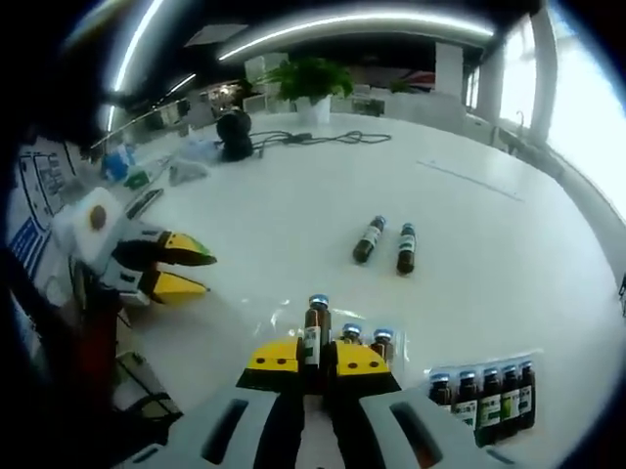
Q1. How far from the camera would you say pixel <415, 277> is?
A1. It's about 19.6 cm away.

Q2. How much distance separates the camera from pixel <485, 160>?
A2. Around 49.2 cm.

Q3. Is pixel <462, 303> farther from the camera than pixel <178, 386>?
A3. Yes

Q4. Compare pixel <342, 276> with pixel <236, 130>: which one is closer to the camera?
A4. Pixel <342, 276> is the nearer one.

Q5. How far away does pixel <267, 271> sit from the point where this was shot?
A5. I'd estimate 21.2 cm.

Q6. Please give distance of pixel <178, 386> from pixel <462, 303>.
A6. Roughly 27.9 cm.

